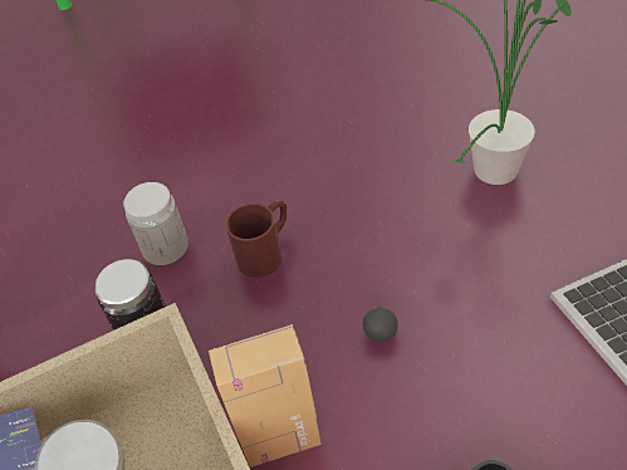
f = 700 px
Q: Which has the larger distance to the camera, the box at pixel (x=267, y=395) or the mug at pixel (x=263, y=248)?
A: The mug.
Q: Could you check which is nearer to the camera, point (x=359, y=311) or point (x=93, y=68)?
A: Point (x=359, y=311).
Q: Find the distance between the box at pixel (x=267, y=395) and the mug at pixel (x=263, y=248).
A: ~269 millimetres.
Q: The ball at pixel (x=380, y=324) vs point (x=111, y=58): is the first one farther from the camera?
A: No.
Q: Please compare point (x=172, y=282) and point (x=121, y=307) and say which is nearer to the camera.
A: Point (x=121, y=307).
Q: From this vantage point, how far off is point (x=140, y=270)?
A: ~808 millimetres.
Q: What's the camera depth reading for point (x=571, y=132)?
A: ~1077 millimetres.
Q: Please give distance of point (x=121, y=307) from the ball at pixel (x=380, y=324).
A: ~303 millimetres.
